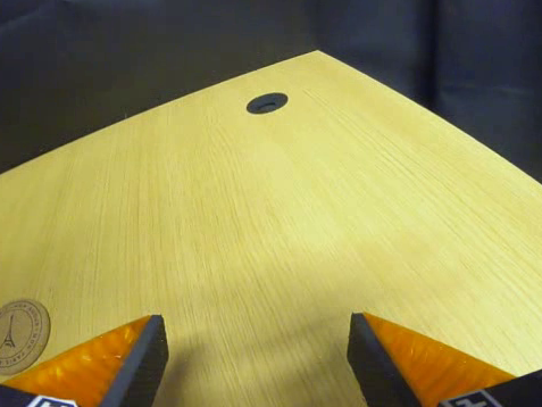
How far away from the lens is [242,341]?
0.201m

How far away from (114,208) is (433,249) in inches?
10.93

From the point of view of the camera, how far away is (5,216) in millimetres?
360

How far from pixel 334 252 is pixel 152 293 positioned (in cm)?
12.9

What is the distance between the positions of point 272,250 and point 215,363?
9.6cm

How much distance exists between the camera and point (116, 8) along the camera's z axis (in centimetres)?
37.6

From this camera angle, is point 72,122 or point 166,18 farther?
point 72,122

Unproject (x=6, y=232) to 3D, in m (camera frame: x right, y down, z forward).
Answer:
(-0.295, 0.047, 0.333)

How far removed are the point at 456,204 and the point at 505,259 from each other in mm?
63

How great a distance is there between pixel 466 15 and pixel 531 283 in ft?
1.385

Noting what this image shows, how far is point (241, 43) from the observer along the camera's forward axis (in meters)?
0.479

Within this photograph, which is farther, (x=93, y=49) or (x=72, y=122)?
(x=72, y=122)

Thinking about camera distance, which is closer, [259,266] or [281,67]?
[259,266]

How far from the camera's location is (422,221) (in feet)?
0.780

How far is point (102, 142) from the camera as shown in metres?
0.452

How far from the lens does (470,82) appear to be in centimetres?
44.8

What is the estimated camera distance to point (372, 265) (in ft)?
0.728

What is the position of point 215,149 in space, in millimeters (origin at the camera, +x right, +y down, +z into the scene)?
(-57, -63, 371)

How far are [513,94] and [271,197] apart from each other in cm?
39.6

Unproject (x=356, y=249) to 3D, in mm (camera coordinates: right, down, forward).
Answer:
(56, 35, 235)

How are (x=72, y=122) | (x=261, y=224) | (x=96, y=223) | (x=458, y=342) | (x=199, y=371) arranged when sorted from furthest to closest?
(x=72, y=122) > (x=96, y=223) > (x=261, y=224) > (x=199, y=371) > (x=458, y=342)

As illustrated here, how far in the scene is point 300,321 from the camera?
0.670 ft

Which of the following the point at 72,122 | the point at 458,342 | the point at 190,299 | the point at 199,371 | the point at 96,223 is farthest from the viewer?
the point at 72,122
